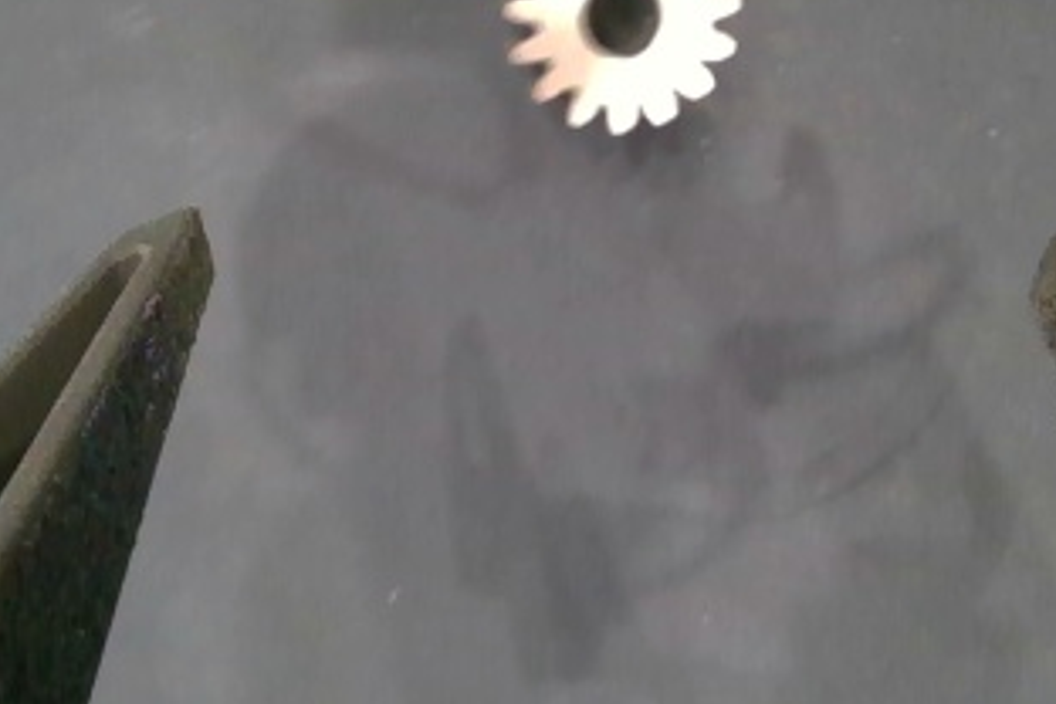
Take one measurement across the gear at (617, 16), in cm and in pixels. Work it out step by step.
True span ≈ 4.0 cm
Edge pixels: (509, 16), (722, 16)
Apparent span = 722 - 509 = 213 px
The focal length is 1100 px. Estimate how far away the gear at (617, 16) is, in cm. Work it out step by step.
Distance = focal length · true span / apparent span = 1100 · 4.0 / 213 = 20.7 cm
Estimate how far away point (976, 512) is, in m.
0.27
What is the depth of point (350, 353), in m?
0.24
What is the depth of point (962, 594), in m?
0.28
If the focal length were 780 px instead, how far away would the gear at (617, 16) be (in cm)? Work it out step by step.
Distance = focal length · true span / apparent span = 780 · 4.0 / 213 = 14.6 cm
